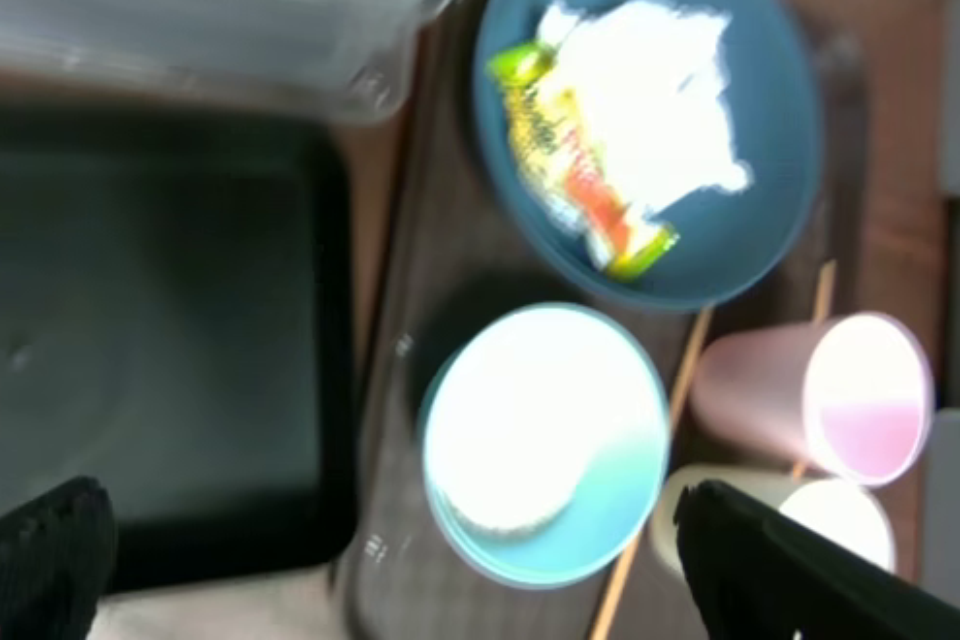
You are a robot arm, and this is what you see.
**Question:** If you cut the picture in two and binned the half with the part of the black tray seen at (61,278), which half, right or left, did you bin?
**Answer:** Left.

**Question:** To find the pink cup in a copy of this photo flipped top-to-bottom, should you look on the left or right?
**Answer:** Right.

